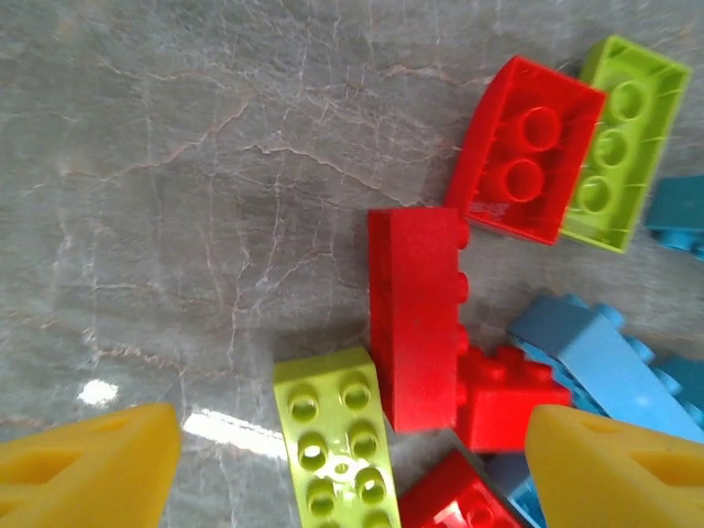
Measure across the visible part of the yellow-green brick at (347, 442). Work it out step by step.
True size ≈ 3.1 cm
Endpoints: (287, 452), (385, 436)
Size in the image = √((385 − 287)² + (452 − 436)²) = 99 px
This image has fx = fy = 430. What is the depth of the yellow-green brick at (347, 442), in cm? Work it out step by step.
Distance = focal length × true size ÷ size in the image = 430 × 3.1 ÷ 99 = 13.5 cm
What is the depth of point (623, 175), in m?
0.148
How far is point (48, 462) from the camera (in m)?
0.071
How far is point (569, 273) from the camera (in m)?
0.159
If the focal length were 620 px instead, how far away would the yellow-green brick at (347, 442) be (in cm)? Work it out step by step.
Distance = focal length × true size ÷ size in the image = 620 × 3.1 ÷ 99 = 19.4 cm
